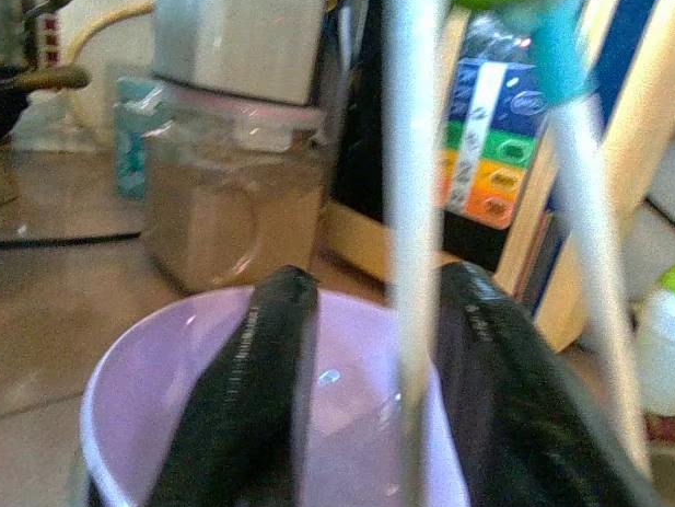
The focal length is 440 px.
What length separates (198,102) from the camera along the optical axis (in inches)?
11.08

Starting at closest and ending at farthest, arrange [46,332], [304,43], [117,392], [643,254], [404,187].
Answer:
[404,187], [117,392], [46,332], [304,43], [643,254]

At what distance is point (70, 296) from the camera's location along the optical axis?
29.9 centimetres

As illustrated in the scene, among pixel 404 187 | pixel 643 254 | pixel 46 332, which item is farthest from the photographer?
pixel 643 254

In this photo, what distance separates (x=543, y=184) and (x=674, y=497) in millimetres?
220

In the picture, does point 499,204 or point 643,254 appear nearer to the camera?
point 499,204

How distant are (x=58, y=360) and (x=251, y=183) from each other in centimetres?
15.3

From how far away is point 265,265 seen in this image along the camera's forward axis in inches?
13.02

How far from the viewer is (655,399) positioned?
11.62 inches

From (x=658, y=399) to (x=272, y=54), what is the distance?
34.9cm

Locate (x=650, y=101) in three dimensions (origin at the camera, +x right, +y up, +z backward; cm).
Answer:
(17.1, 8.3, -23.5)

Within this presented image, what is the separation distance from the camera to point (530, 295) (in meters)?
0.284

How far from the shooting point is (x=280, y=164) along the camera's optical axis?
299 mm

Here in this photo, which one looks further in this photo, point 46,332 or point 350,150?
point 350,150

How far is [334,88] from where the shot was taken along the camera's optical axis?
38.1 cm

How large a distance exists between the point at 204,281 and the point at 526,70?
0.831 feet

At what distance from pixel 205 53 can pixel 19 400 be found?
0.708 feet

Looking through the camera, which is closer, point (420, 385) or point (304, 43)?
point (420, 385)

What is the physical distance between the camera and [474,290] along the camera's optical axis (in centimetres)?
8.1

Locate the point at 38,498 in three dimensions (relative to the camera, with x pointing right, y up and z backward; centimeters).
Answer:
(-11.5, -9.4, -16.8)

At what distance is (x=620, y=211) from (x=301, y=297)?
26.5 cm

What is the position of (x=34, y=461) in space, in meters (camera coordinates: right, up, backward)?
(-0.126, -0.087, -0.182)

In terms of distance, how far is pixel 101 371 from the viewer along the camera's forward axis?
14.5cm
